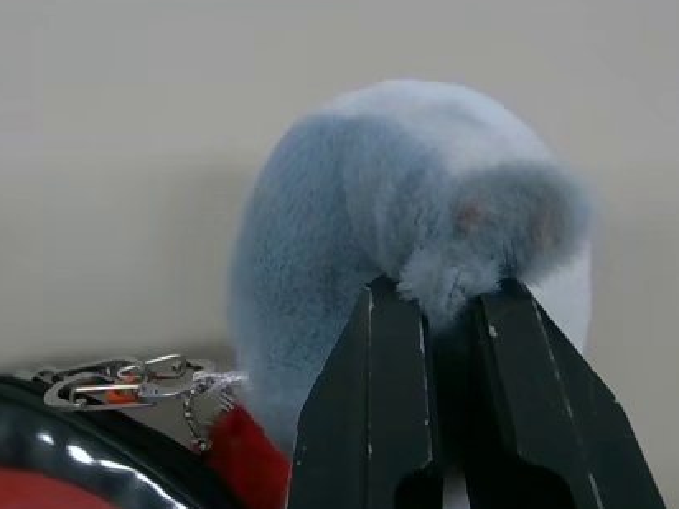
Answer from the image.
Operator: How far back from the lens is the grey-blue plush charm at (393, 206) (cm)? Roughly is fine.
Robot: About 9cm.
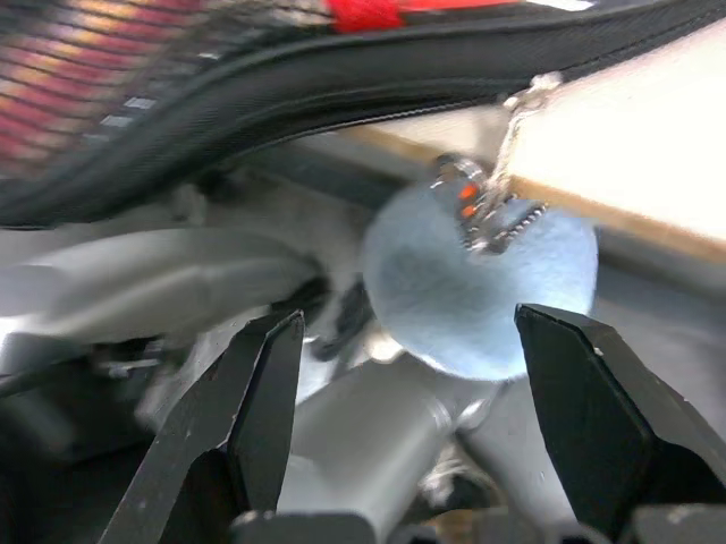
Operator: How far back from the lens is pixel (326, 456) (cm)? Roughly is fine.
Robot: About 24cm.
